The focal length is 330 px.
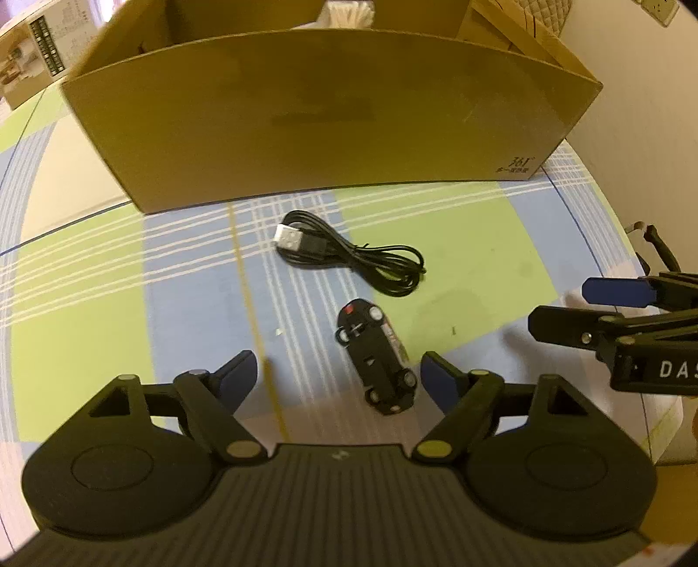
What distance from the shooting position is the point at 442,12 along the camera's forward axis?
263 millimetres

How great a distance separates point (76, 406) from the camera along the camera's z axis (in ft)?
0.49

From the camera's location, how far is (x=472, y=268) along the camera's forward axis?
0.22 m

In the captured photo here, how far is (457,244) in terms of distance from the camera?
0.23m

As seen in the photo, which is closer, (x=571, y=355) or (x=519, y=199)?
(x=571, y=355)

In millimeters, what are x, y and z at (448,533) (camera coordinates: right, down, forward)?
(17, 41, 37)

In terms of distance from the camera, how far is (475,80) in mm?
145

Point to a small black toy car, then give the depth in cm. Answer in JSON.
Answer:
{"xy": [380, 358], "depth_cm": 16.3}

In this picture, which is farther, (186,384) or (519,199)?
(519,199)

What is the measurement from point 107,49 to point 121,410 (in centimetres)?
19.7

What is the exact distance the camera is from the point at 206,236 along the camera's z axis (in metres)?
0.21

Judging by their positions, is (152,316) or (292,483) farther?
(152,316)

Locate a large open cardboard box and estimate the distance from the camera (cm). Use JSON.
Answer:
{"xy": [332, 114], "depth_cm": 16.0}

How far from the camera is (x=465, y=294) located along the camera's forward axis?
0.21 meters

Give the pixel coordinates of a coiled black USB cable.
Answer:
[349,253]

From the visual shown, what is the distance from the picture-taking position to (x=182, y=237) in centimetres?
20.6

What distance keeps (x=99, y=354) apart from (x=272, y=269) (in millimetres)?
135

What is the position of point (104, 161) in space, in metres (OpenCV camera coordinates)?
(-0.140, -0.069, 0.147)

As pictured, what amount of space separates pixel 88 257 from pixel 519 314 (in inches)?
12.70

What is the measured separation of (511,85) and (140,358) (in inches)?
11.07
